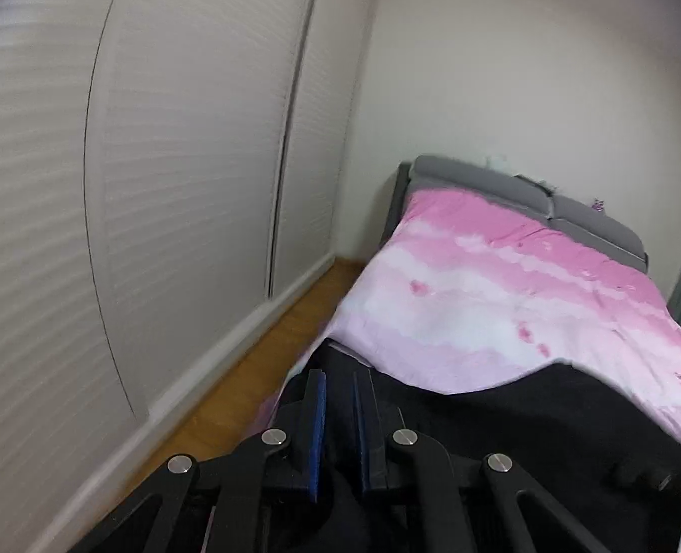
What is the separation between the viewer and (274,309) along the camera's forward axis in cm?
144.4

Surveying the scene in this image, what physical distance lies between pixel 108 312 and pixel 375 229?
1817 mm

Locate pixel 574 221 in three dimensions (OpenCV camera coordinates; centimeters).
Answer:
(143.2, -37.1, 146.0)

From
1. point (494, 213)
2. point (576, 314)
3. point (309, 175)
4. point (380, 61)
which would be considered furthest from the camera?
point (380, 61)

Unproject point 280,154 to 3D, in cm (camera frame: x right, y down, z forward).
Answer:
(-24.3, -50.3, 117.9)

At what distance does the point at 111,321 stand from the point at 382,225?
1818 mm

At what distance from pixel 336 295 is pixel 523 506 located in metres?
1.850

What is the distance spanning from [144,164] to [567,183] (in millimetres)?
2277

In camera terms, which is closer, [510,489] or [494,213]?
[510,489]

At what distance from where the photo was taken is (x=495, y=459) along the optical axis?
2.46 inches

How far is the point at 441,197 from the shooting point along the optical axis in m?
1.283

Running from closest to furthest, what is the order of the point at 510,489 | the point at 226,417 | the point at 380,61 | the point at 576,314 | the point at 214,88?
the point at 510,489 < the point at 576,314 < the point at 214,88 < the point at 226,417 < the point at 380,61

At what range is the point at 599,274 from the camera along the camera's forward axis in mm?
1003

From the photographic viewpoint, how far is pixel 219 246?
0.958 m

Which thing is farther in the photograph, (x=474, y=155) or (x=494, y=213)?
(x=474, y=155)

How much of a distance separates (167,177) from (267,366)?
0.841m

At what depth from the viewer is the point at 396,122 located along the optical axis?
1848 millimetres

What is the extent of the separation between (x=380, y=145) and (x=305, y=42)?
1.014 m

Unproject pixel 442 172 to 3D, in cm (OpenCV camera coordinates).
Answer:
(58.8, -60.8, 163.6)

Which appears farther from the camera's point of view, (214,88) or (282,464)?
(214,88)

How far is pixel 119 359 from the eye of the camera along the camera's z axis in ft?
1.946

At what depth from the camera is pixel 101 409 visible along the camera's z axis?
1.729 ft

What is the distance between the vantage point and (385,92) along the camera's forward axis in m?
1.791
